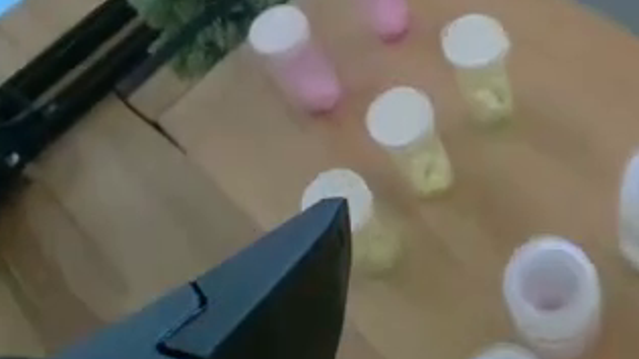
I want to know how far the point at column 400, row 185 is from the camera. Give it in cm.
~31.5 centimeters
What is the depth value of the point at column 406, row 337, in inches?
~11.2 inches
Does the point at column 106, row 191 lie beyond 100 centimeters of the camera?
no
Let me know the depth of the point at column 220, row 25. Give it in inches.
~18.0 inches
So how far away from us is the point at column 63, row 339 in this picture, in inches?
~20.7 inches
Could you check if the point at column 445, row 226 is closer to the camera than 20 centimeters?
no
